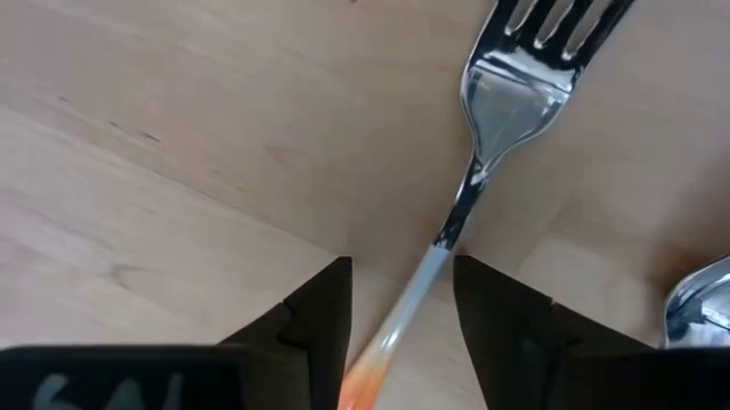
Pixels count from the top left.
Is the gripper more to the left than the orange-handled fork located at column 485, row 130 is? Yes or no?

yes

